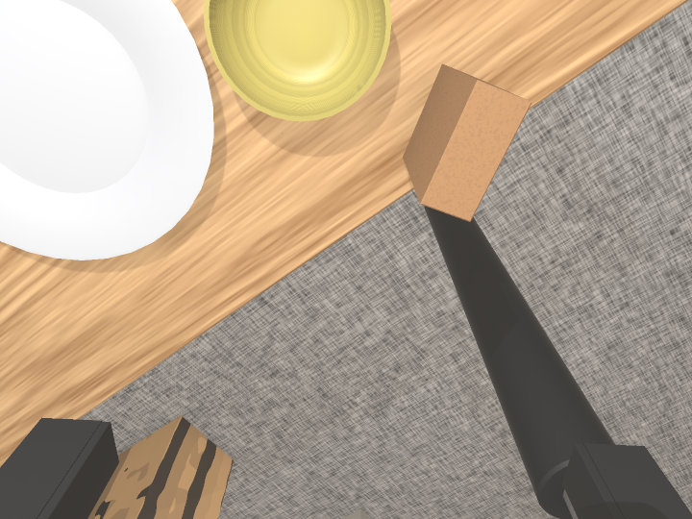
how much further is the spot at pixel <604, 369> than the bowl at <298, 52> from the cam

That's about 1084 millimetres.

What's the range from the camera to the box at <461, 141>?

Around 236 millimetres.

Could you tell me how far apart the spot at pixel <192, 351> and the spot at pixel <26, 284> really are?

They're about 1037 millimetres apart.

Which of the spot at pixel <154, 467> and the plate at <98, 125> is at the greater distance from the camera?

The spot at pixel <154, 467> is the more distant one.

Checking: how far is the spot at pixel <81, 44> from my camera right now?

I'd estimate 307 millimetres.

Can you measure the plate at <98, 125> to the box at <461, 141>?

About 244 millimetres, straight-line.

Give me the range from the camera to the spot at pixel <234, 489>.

1628 millimetres or so.

